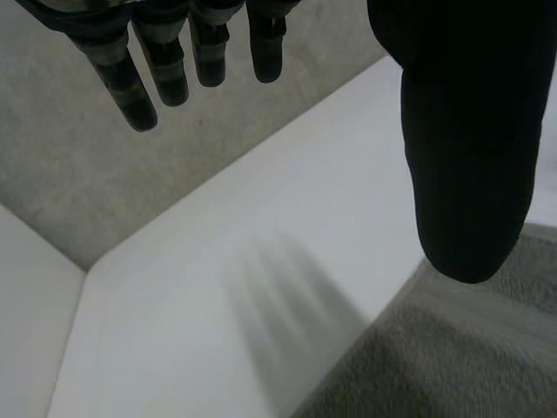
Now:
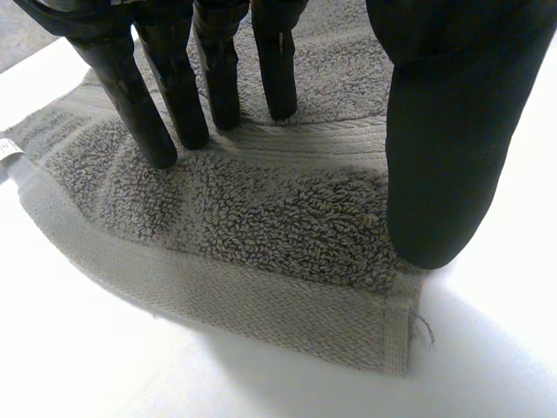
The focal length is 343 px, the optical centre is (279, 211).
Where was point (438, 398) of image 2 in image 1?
out of view
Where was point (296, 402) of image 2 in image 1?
out of view
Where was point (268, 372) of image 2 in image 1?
out of view
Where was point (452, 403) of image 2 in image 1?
out of view
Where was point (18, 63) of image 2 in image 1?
[252, 148]
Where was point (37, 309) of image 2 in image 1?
out of view
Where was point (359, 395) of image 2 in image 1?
out of view
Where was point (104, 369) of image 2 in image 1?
out of view
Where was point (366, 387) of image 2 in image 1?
out of view
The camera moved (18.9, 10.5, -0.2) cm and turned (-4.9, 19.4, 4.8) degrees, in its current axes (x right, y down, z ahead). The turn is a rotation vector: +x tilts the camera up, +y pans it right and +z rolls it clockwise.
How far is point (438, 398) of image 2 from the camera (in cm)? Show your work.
In image 1: out of view, so can't triangulate
Estimated depth ≈ 22.3 cm
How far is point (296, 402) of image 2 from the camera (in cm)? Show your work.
In image 1: out of view, so can't triangulate
Estimated depth ≈ 23.2 cm
